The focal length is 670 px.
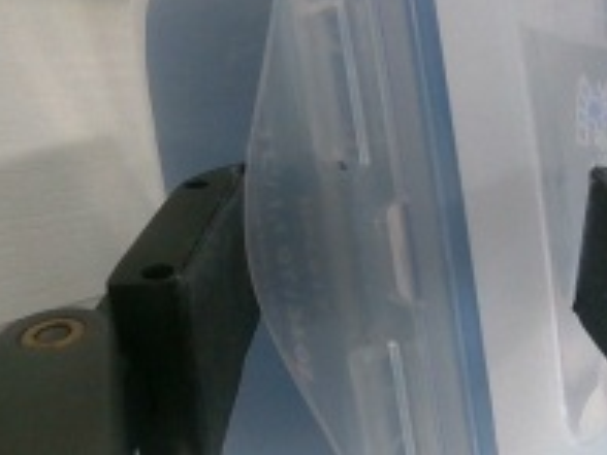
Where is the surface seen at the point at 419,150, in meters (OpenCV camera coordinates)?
(0.013, -0.009, 0.076)

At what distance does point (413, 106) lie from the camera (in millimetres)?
75

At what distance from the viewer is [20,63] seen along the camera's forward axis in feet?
0.449

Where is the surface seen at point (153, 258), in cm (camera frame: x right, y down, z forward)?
(-1.7, 0.4, 7.9)

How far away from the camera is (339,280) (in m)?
0.084

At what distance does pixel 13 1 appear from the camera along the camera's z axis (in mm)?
141

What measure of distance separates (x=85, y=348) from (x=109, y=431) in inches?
0.55

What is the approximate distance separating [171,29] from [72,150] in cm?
3.5

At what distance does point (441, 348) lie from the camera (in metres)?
0.080

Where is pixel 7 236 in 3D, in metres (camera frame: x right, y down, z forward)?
(-0.049, 0.002, 0.119)

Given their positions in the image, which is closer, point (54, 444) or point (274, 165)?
point (54, 444)

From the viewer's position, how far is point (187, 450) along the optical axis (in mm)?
79

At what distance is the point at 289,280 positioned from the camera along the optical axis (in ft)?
0.300

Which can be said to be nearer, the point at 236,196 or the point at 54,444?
the point at 54,444

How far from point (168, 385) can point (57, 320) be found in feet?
0.046

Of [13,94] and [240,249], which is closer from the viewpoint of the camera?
[240,249]

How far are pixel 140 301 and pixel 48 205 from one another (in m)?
0.059

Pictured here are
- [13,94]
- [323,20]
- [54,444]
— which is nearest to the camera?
[54,444]

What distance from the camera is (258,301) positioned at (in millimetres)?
98

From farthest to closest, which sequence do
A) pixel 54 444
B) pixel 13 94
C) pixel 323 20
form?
pixel 13 94, pixel 323 20, pixel 54 444

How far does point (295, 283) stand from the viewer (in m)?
0.091

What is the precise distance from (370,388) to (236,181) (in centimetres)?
3.5
